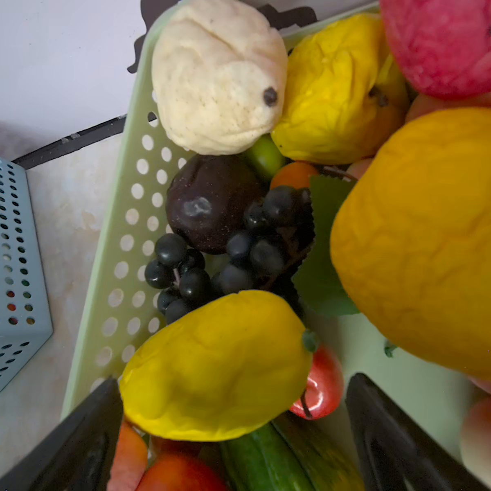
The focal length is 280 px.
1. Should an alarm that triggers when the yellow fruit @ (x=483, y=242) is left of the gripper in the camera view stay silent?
yes
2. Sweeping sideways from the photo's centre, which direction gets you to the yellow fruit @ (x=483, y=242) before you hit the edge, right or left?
right
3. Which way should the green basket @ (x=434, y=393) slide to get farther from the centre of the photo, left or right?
right
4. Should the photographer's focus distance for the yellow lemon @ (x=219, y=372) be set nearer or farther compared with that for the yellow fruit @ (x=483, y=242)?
farther
